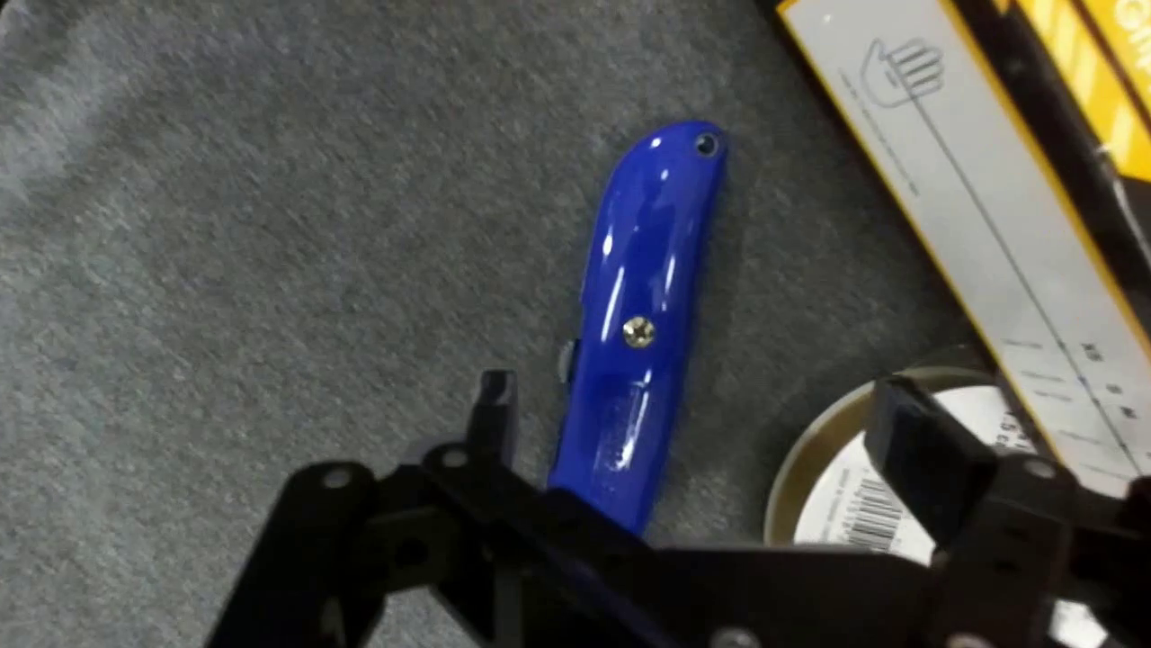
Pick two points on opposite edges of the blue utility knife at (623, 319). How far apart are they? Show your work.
Real size: about 3.1 cm
Edges: (582, 311), (691, 333)
Size in the image = sqrt((691 - 582)^2 + (333 - 311)^2) = 111 px
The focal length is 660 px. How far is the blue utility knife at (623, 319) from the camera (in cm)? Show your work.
Distance from the camera = focal length * real size / size in the image = 660 * 3.1 / 111 = 18.4 cm
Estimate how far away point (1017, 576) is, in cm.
8.4
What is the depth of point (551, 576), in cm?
8.5
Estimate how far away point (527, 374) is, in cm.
19.3
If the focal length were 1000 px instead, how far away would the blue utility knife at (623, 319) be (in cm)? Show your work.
Distance from the camera = focal length * real size / size in the image = 1000 * 3.1 / 111 = 27.9 cm
